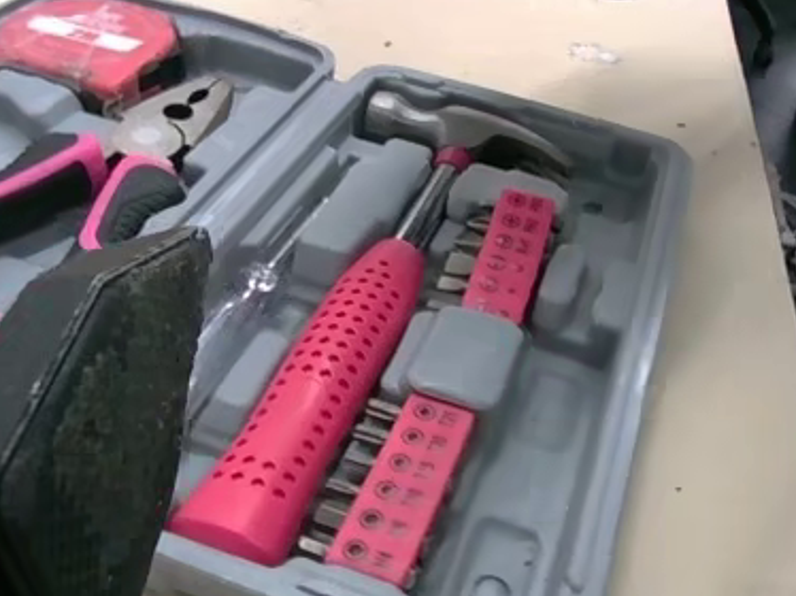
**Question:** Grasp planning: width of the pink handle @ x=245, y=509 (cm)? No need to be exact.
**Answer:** 2 cm

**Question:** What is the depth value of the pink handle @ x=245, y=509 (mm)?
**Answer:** 156 mm

